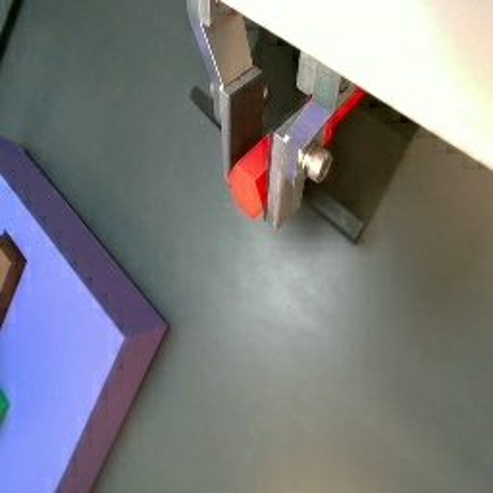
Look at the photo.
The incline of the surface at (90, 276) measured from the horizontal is 90°.
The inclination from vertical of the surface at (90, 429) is 1°.
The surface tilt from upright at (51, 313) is 90°.
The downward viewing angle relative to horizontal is 71°.
